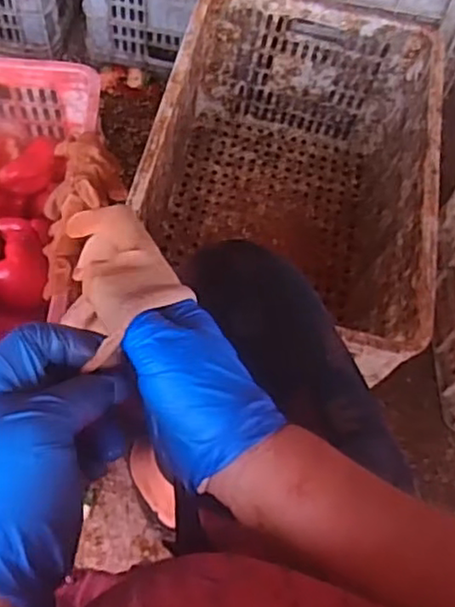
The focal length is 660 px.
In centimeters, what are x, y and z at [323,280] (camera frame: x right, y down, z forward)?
(15.0, -3.7, 104.5)

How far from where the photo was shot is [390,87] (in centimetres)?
102.9

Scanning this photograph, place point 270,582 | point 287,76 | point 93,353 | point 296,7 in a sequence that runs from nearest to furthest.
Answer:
point 270,582
point 93,353
point 296,7
point 287,76

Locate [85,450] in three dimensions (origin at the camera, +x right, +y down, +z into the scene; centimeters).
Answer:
(-7.2, 7.3, 34.4)

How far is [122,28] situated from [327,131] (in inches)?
16.14

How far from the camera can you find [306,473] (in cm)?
33.0

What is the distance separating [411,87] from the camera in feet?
3.306

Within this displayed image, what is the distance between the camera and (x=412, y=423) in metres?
0.986

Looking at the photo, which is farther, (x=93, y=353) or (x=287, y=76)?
(x=287, y=76)

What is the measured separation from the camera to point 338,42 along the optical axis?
3.178ft

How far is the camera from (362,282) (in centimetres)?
103.0

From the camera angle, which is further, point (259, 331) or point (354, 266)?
point (354, 266)

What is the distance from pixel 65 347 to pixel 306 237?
771mm

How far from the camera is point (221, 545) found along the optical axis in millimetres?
450

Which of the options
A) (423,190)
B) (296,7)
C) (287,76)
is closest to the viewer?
(423,190)

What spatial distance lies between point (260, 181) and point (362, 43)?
0.278 metres

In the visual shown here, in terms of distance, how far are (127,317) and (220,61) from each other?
0.810m

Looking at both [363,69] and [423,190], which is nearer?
[423,190]

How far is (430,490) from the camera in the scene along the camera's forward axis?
0.956 metres

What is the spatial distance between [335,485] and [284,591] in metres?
0.052

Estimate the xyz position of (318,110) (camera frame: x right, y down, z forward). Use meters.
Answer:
(0.156, -0.331, 1.109)

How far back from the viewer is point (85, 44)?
4.007ft

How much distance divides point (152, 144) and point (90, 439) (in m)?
0.498
